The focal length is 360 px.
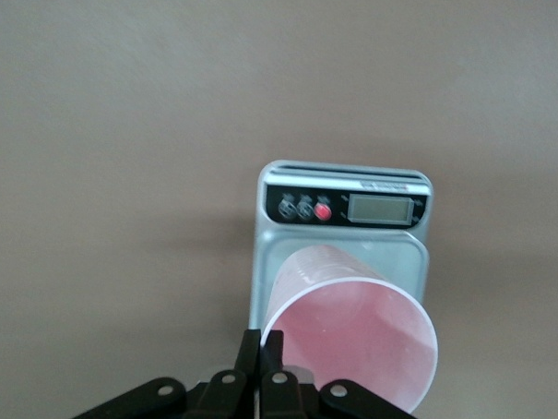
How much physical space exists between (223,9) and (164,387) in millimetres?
260

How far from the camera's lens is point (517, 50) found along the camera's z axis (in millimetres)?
305

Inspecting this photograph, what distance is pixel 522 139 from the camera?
32.2 centimetres

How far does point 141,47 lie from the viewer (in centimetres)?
26.9

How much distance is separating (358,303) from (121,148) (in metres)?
0.212

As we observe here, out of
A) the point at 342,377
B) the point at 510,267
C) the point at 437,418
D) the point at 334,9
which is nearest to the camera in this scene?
the point at 342,377

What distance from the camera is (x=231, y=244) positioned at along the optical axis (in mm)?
308

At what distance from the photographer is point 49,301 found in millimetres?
299

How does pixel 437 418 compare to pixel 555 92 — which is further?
pixel 437 418

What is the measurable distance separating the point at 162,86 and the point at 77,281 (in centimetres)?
17.5

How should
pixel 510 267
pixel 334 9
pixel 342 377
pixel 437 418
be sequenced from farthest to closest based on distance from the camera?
pixel 437 418
pixel 510 267
pixel 334 9
pixel 342 377

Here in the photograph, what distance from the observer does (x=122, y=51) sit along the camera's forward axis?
267mm

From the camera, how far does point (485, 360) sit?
0.367 metres

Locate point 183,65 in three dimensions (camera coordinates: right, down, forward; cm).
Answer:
(-7.3, -11.0, 27.5)

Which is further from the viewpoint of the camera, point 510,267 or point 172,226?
point 510,267

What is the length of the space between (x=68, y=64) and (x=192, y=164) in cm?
11.3

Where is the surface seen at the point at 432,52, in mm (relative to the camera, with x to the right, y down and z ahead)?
(127, -131, 296)

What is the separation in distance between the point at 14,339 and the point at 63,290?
61 mm

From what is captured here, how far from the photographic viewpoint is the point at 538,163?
32.9 centimetres

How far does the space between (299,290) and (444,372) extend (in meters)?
0.309

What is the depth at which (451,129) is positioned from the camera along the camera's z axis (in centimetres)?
31.1

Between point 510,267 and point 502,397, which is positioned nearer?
point 510,267

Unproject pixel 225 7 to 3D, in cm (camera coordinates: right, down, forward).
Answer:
(-4.0, -15.1, 27.0)
